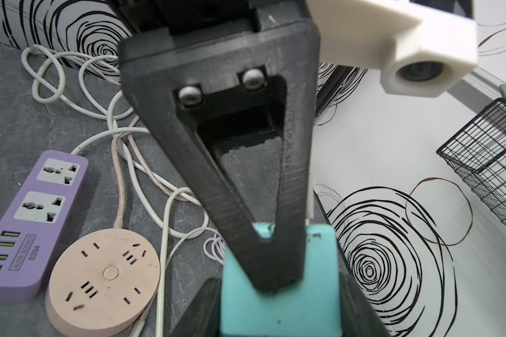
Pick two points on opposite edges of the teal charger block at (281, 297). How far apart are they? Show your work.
Physical size ~ 3.9 cm
Opposite edges: (221, 297), (339, 297)
Size in the image = 339 - 221 = 118 px
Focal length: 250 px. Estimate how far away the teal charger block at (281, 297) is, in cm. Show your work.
Distance from the camera = focal length * physical size / size in the image = 250 * 3.9 / 118 = 8.3 cm
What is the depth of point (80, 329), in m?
0.23
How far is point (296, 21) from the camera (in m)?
0.08
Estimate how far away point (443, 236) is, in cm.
46.5
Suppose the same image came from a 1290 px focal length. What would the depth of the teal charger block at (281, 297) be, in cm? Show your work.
Distance from the camera = focal length * physical size / size in the image = 1290 * 3.9 / 118 = 42.6 cm
